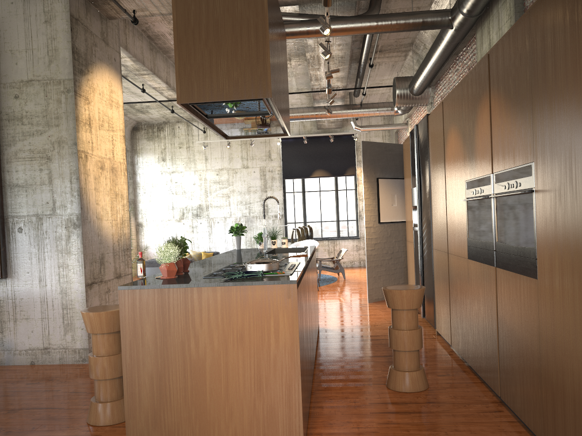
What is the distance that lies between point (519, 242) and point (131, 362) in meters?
2.93

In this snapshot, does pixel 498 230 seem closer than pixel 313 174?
Yes

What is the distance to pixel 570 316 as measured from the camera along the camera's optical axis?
297 cm

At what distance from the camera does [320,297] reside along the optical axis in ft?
35.4

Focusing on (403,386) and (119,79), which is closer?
(403,386)

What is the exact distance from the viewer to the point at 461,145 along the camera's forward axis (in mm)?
5285

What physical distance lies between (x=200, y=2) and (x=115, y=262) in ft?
15.1

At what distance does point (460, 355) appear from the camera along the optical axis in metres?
5.61

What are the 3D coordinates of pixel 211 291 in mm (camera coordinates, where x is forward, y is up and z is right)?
(3477, -505, -542)

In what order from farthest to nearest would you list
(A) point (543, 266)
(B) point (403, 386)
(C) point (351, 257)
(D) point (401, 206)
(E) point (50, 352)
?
(C) point (351, 257), (D) point (401, 206), (E) point (50, 352), (B) point (403, 386), (A) point (543, 266)

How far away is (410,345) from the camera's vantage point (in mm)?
4762

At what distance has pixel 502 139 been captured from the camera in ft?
13.2

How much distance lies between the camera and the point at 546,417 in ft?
11.0

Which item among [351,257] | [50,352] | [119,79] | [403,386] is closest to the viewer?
[403,386]

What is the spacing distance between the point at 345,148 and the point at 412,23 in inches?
393

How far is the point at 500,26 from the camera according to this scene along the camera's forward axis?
20.9 ft

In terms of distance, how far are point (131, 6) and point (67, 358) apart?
472cm

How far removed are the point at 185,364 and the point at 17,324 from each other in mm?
3931

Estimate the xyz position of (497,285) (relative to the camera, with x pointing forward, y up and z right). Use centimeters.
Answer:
(429, -57, 174)

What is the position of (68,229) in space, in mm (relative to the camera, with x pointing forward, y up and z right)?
(6282, -143, -2740)

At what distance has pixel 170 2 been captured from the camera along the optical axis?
22.7 feet

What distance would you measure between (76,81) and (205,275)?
3.73m

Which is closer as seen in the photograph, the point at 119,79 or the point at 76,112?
the point at 76,112
